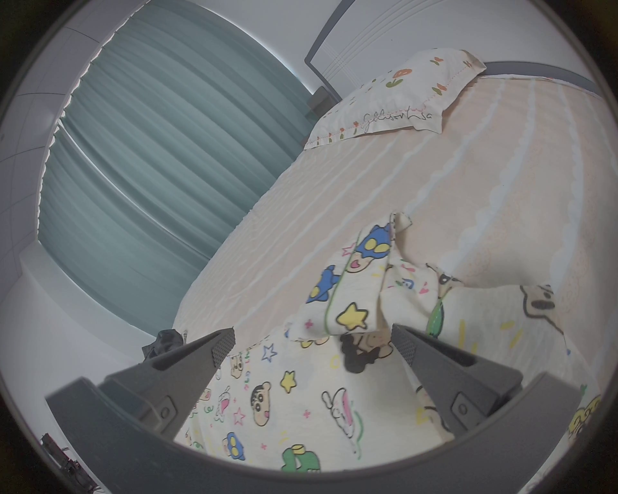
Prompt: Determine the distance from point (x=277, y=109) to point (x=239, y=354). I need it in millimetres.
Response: 1531

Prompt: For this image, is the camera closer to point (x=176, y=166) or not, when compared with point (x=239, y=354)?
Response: no

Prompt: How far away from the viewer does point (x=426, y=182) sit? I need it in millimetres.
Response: 171

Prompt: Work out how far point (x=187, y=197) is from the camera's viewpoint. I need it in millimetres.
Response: 1137

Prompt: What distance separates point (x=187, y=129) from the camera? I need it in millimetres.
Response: 911

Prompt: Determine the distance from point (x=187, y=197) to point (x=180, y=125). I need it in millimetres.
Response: 575

